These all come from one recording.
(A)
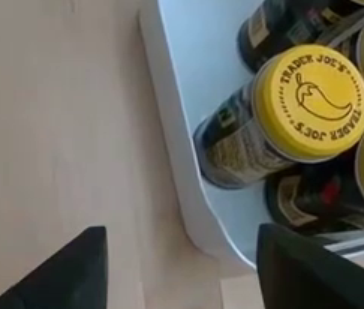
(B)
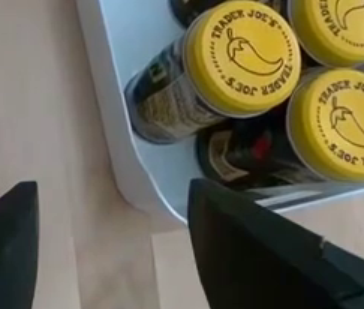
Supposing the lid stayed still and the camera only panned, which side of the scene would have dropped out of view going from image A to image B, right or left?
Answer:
left
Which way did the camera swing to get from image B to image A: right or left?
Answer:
left
